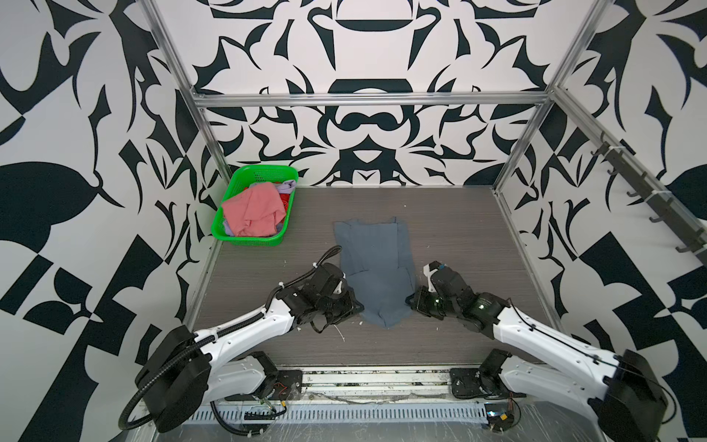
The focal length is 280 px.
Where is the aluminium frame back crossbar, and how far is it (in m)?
(466, 95), 0.979 m
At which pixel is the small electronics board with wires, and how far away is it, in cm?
(498, 416), 71.9 cm
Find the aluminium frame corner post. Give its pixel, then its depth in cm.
(602, 7), 74.3 cm
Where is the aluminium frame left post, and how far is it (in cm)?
(156, 20), 76.5 cm
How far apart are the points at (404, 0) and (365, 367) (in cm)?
101.4
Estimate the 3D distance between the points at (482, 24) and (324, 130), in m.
0.595
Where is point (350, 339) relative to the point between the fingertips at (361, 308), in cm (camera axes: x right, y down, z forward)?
-3.5, 10.5, 2.9
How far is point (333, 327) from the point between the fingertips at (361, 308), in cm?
12.3
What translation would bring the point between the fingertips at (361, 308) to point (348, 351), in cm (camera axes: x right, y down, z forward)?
-3.9, 12.8, 0.4
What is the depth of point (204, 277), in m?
1.018
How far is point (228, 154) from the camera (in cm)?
115.6
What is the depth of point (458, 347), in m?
0.819
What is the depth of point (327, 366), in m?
0.775
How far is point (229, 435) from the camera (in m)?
0.684
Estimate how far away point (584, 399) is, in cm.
47.9
